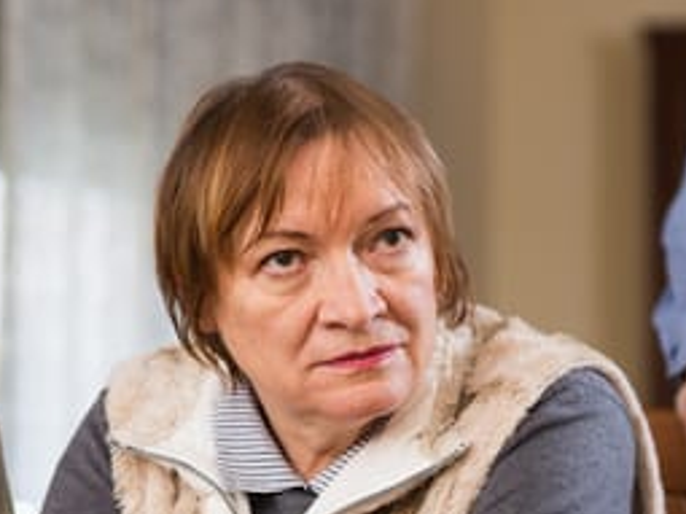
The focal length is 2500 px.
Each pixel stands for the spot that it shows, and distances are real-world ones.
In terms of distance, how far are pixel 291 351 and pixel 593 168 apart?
562 cm

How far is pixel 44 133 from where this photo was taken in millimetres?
5302

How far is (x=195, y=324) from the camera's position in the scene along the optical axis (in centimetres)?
179

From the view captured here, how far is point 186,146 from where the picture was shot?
173 centimetres

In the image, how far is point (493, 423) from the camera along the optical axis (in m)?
1.70

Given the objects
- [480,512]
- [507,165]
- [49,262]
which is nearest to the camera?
[480,512]

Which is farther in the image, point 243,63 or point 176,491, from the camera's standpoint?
point 243,63

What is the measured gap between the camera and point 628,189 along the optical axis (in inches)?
284

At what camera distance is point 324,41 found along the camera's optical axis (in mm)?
6383

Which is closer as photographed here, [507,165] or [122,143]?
[122,143]

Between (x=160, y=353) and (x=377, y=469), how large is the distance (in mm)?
264

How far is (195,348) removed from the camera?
1824mm

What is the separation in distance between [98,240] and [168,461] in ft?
12.2

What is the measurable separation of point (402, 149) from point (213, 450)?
0.25 m

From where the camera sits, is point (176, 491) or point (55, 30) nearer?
point (176, 491)

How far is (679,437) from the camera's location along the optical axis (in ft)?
6.45

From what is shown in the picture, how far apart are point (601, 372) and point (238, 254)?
0.88 feet

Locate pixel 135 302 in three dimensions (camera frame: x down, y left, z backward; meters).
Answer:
(0.10, 0.46, -5.60)

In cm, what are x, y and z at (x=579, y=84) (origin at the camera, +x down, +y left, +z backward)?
(-50, -69, -731)

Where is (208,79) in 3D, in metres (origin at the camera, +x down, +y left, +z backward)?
(-0.42, 0.32, -5.90)

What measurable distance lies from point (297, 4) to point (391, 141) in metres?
4.61

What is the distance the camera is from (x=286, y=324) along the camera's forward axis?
1.69 meters

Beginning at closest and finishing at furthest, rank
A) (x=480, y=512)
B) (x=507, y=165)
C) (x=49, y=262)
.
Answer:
(x=480, y=512), (x=49, y=262), (x=507, y=165)
